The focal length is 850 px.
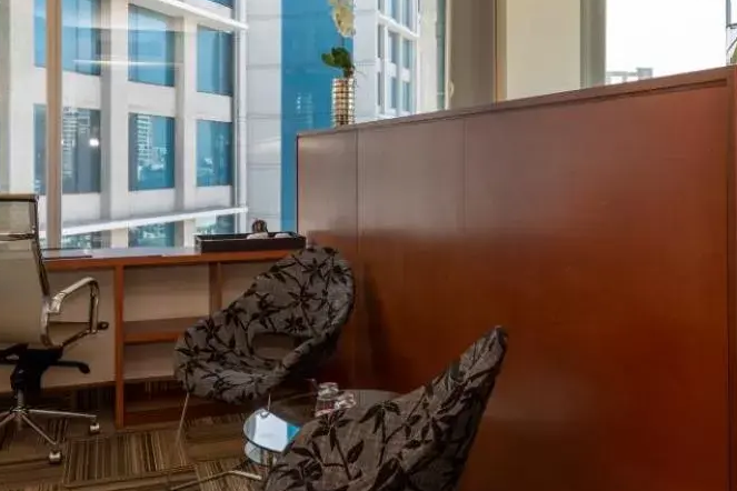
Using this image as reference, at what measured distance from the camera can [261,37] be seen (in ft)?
18.7

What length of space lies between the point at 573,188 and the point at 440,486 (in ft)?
2.57

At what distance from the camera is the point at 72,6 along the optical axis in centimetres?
511

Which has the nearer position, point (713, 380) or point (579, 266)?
point (713, 380)

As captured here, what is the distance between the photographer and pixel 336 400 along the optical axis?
9.03 feet

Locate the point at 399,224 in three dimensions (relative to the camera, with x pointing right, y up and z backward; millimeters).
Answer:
(124, 73, -3254)

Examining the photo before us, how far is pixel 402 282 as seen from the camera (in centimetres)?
324

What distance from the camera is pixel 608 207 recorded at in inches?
75.4

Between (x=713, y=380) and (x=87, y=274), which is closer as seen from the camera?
(x=713, y=380)

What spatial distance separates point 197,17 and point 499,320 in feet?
12.2

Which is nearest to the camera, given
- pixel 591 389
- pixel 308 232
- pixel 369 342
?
pixel 591 389

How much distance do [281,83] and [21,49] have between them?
155cm

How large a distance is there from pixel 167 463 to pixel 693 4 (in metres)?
5.00

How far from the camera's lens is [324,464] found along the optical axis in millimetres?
2060

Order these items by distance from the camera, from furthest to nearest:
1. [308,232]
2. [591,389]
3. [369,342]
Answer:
1. [308,232]
2. [369,342]
3. [591,389]

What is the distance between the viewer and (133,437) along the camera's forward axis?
14.5 ft

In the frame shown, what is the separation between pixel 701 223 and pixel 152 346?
3.90 m

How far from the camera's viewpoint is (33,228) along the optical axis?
4.06 meters

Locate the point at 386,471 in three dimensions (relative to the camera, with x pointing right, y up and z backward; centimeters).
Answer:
(4, -46, -171)

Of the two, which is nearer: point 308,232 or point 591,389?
point 591,389

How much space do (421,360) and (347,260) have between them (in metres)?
0.97

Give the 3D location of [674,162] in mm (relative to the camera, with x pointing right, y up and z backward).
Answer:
(615, 164, -1685)

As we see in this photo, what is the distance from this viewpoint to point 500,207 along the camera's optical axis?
8.00 ft
